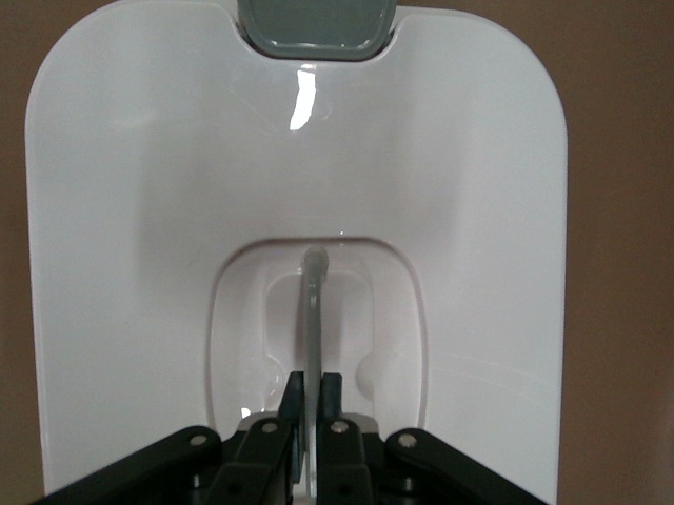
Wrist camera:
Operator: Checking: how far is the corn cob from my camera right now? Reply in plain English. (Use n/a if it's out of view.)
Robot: n/a
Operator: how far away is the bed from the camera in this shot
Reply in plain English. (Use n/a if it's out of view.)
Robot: n/a
Operator: How far is the spot at column 539, row 229 from me, looking through this camera? Reply in plain English.
Robot: Its depth is about 0.175 metres.
Operator: How far is the spot at column 361, row 36 to the thin grey handle at column 314, row 305? Reply in plain English. (Use n/a if it's out of view.)
Robot: roughly 0.110 metres
